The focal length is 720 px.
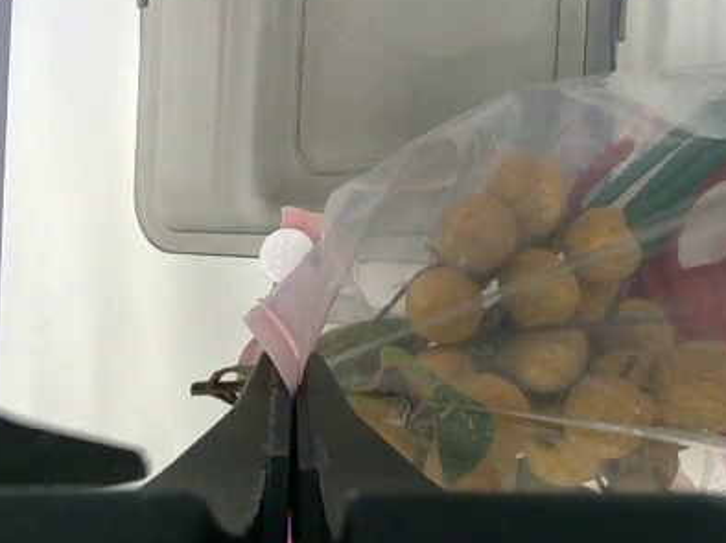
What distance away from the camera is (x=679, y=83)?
0.36m

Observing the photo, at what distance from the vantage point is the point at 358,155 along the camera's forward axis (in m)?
0.48

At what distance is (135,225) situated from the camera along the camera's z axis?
612 mm

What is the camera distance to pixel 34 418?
694mm

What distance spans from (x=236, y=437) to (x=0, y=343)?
0.74m

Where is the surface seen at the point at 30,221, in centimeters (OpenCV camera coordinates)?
(-34.0, -5.1, 71.1)

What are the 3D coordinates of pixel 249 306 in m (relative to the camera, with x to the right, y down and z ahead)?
(-0.085, 0.026, 0.532)

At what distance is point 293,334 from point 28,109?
0.69 meters

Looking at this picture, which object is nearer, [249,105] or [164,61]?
[164,61]

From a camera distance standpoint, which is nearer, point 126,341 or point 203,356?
point 203,356

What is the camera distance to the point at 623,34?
387mm

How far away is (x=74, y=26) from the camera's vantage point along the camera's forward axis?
67.6 centimetres

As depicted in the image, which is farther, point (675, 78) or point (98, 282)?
point (98, 282)

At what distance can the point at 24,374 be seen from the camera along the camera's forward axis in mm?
709

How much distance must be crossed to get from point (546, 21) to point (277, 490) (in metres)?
0.39

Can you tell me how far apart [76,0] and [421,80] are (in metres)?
0.41

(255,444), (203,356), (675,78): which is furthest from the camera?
(203,356)

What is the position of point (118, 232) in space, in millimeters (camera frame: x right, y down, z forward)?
(-217, -34, 626)

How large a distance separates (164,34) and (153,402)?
0.972 feet

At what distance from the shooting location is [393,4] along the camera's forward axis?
18.45 inches

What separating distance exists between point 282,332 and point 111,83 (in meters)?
0.57

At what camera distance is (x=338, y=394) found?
0.12 metres

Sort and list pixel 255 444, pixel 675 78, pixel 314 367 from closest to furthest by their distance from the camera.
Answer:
pixel 255 444, pixel 314 367, pixel 675 78
